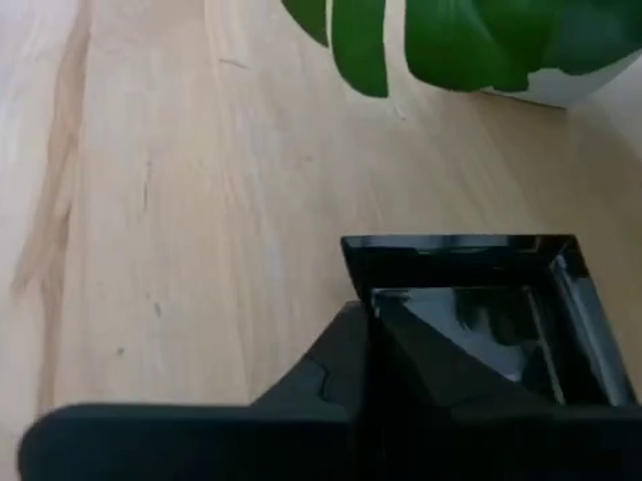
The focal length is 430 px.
Operator: camera to point 454,297 distance pls
Robot: The camera is 12 cm from point 454,297.
Operator: Which of point 450,20 and point 191,332 is at the front, depth-wise?
Robot: It's point 450,20.
Operator: How far into the scene is point 611,253, counting from the camera?
Robot: That's 13 cm.
Operator: Any idea how far point 454,297 is from point 476,410?
Robot: Just about 6 cm.
Operator: What distance separates point 502,306 from the camera?
Robot: Roughly 12 cm.
